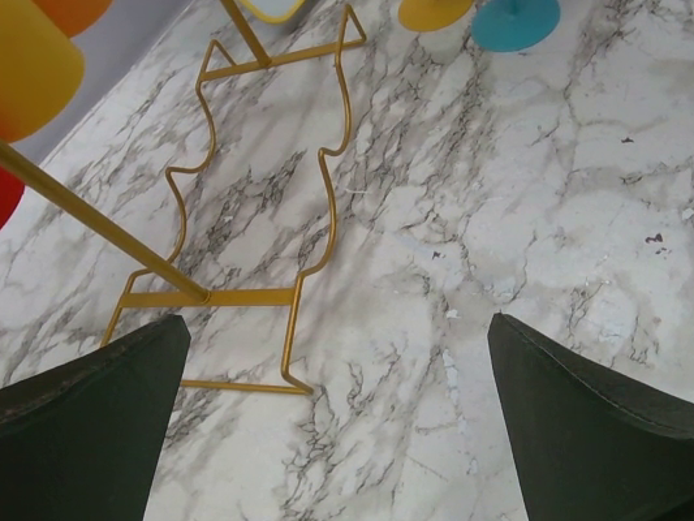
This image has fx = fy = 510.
Operator: Which is the more distant of the spot at x=596, y=235 and the spot at x=152, y=149?
1. the spot at x=152, y=149 2. the spot at x=596, y=235
Robot: 1
Operator: Estimate the camera's range to the spot at x=383, y=194.
1. 15.9 inches 2. 3.6 inches 3. 7.6 inches 4. 33.3 inches
Robot: 1
Operator: What's the depth to the spot at x=442, y=55?
1. 105.8 inches 2. 17.8 inches 3. 32.2 inches 4. 58.4 inches
Robot: 2
Operator: Measure the straight-line distance from the spot at x=152, y=149 to the spot at x=373, y=306.
1. 13.0 inches 2. 25.2 inches
Robot: 1
